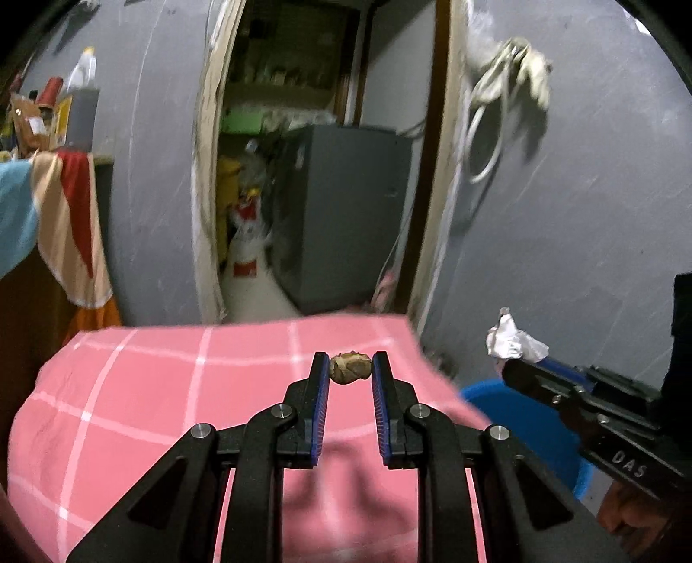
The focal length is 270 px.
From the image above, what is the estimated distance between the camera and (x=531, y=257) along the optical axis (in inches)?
25.42

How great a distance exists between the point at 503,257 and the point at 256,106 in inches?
67.78

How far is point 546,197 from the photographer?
563 millimetres

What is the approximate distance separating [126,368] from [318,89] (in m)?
2.004

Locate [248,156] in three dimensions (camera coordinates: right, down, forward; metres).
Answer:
(-0.589, -0.800, 1.346)

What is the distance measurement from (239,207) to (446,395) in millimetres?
1470

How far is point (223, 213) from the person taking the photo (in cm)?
134.9

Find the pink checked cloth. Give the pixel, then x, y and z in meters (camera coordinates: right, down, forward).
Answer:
(173, 390), at (-0.166, 0.094, 0.201)

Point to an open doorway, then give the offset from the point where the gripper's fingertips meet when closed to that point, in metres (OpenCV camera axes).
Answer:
(320,173), offset (-0.102, -0.483, 0.809)

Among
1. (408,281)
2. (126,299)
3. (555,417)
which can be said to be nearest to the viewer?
(555,417)

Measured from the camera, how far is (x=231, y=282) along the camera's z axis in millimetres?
1452

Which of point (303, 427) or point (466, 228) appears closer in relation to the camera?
point (303, 427)

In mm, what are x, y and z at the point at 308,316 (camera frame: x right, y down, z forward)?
(-186, 119, 1245)

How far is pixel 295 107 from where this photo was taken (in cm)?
151.7

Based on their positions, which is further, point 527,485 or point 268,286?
point 268,286

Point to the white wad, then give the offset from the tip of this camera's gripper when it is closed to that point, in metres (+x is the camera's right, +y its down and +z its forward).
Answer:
(513,342), offset (0.090, -0.007, -0.008)

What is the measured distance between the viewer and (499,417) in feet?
1.264

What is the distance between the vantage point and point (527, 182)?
611 millimetres

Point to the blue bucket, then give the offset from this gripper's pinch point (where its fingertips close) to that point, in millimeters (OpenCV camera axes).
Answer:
(519, 416), offset (309, 188, 233)

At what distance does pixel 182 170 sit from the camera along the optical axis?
18.03 inches

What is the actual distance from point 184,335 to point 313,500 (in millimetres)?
234
